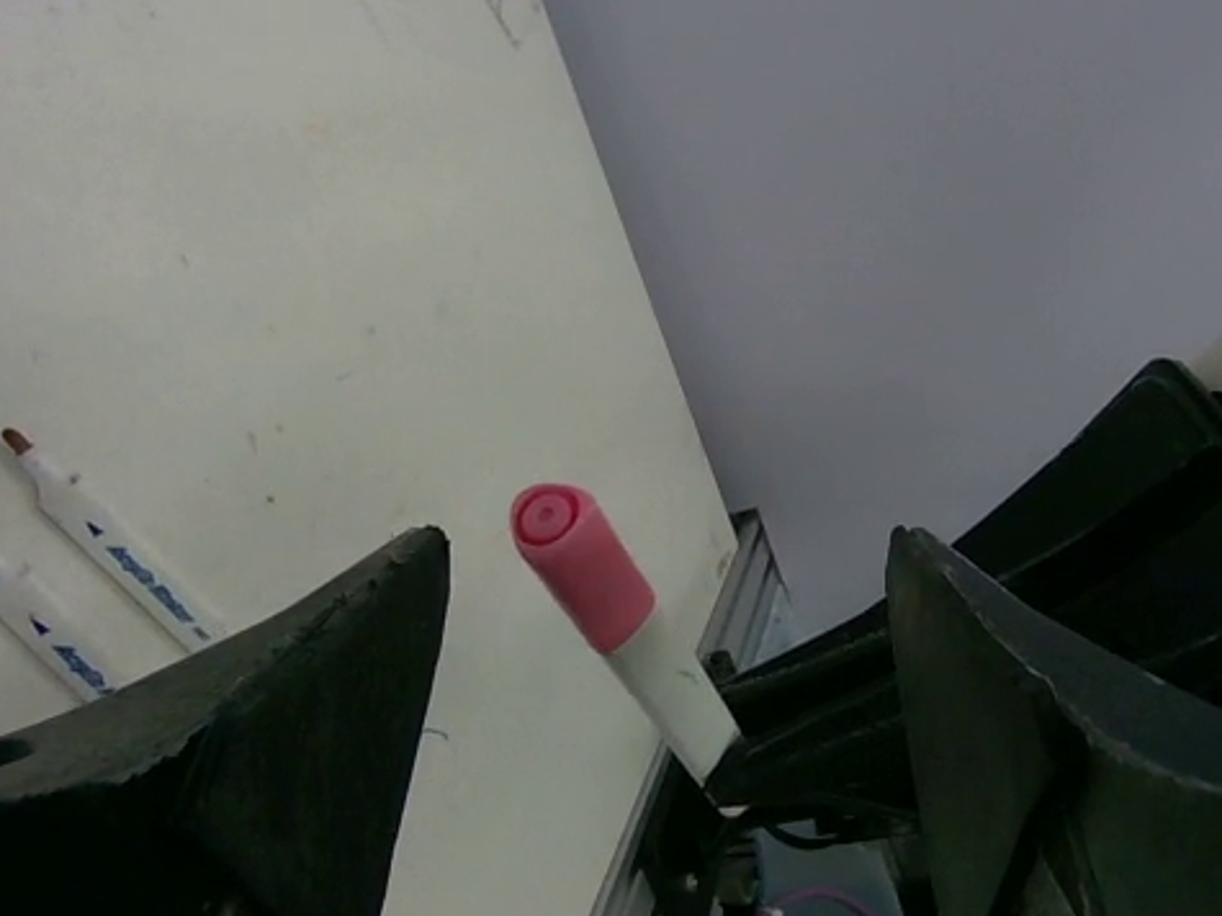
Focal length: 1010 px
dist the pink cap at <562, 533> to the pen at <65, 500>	0.19 metres
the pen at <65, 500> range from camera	0.26 metres
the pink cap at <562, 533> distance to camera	0.15 metres
